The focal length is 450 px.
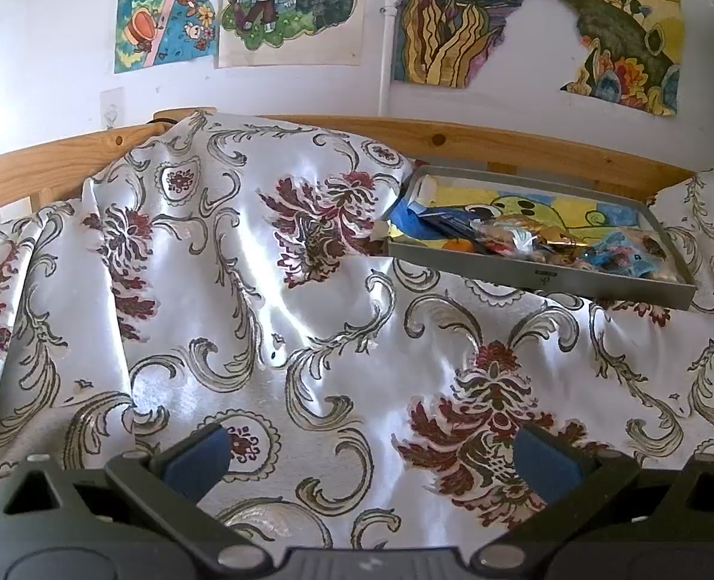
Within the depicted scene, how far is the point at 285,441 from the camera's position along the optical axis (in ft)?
0.989

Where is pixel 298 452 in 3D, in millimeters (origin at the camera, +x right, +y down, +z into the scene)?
(-41, 112, 292)

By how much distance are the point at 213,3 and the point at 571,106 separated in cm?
67.2

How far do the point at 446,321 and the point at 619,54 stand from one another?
2.082 feet

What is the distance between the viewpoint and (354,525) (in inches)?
9.50

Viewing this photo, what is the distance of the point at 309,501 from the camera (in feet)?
0.836

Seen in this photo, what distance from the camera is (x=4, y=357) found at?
0.207 meters

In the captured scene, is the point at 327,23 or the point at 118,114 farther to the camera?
the point at 118,114

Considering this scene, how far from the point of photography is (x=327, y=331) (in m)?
0.406

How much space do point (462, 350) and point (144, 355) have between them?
10.57 inches

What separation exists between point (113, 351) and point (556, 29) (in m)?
0.788

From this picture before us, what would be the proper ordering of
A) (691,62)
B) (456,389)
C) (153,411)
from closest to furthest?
1. (153,411)
2. (456,389)
3. (691,62)

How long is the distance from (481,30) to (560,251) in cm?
44.3

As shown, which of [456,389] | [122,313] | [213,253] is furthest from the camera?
[213,253]

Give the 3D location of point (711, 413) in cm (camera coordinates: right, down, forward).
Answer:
(34.0, 11.2, 31.3)

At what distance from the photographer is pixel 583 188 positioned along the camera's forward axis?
65.3cm

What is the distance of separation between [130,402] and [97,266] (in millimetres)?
131

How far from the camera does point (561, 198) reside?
2.038 feet

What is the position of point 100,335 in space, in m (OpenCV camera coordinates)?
(-0.176, 0.028, 0.267)

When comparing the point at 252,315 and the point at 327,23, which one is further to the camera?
the point at 327,23

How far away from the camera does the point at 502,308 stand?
1.223ft

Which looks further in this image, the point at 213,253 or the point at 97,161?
the point at 97,161

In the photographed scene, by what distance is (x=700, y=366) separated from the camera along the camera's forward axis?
1.179 ft
